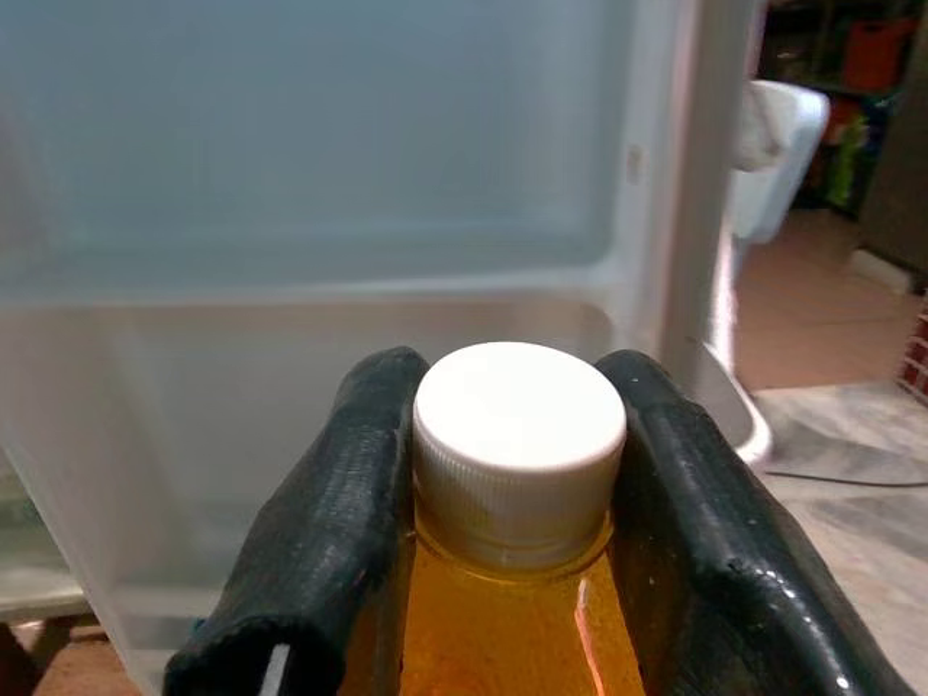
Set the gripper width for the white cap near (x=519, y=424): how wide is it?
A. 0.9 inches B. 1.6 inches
A. 0.9 inches
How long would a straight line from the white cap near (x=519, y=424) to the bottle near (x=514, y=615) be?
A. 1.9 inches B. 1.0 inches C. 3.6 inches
B. 1.0 inches
